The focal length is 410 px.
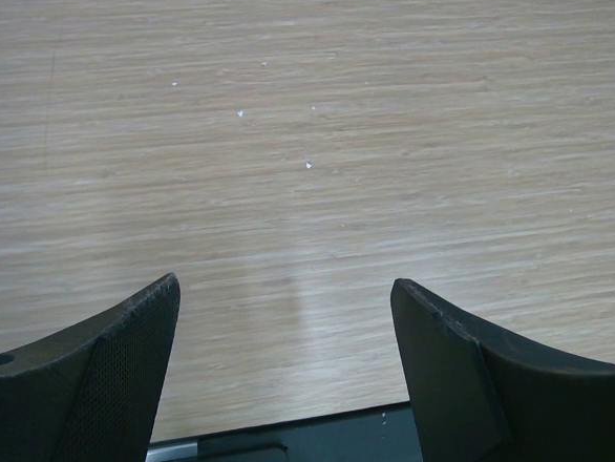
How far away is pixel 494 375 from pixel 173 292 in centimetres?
10.2

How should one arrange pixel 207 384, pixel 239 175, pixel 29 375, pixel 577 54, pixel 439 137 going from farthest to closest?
1. pixel 577 54
2. pixel 439 137
3. pixel 239 175
4. pixel 207 384
5. pixel 29 375

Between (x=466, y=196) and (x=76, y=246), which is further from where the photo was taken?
(x=466, y=196)

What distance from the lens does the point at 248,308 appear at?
13.45 inches

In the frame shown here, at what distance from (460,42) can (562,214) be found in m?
0.190

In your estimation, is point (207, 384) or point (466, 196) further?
point (466, 196)

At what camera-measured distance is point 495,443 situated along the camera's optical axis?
0.076 metres

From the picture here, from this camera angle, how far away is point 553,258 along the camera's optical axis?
38.0 centimetres

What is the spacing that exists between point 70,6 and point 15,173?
15.6 cm

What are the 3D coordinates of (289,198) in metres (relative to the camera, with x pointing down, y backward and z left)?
(-0.028, -0.359, 0.016)

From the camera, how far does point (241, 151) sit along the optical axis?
0.359 metres

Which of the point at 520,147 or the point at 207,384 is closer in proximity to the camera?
the point at 207,384

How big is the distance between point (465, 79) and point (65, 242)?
38.6cm

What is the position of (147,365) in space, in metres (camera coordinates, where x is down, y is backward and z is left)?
(0.037, -0.112, 0.044)

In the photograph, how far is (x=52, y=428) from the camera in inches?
2.63

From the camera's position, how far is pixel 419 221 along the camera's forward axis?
37.0cm

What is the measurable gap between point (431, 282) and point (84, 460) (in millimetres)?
324

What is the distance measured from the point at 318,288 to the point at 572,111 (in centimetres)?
30.3

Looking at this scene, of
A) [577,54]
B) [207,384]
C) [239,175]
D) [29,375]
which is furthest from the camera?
[577,54]

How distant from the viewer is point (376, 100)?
1.251 ft

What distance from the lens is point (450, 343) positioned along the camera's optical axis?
97mm

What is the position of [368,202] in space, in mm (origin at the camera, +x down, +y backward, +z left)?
(-25, -367, -54)

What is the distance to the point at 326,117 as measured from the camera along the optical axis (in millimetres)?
373
